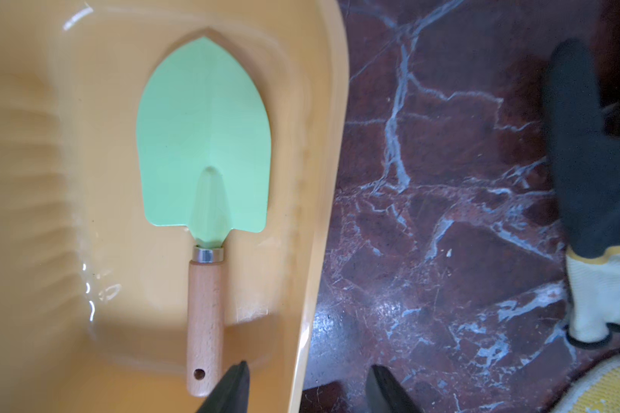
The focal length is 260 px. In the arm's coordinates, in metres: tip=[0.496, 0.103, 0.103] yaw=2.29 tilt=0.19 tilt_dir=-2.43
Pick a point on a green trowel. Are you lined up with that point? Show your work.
Green trowel: pixel (204, 135)
Spot straight below the gripper: (307, 333)
Offset right in the image ~ -0.060 m
Offset up in the image ~ 0.083 m
Image right, in the arm's axes = (cos(yaw), sin(yaw)) = (cos(2.29), sin(2.29)) = (-0.659, 0.752)
Image up, in the arm's axes = (-sin(yaw), cos(yaw)) = (-0.752, -0.659)
Move = offset right * image right + offset up * image up = -0.060 * (-0.659, 0.752) + 0.083 * (-0.752, -0.659) = (-0.023, -0.100) m
Goal = tip + move = (0.496, 0.103) + (-0.023, -0.100) = (0.473, 0.003) m
Distance to move = sqrt((-0.023)**2 + (-0.100)**2) = 0.103 m
Lined up (within 0.02 m)? 0.103 >= 0.02, so no
